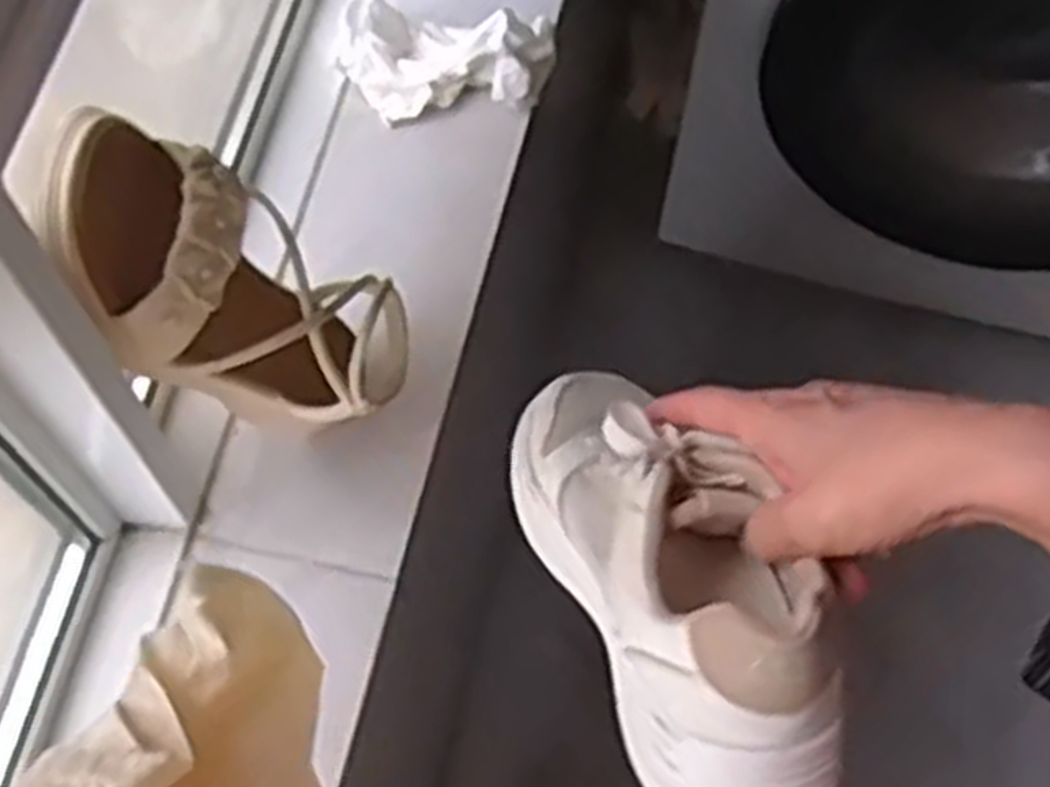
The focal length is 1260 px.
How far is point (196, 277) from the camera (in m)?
0.602
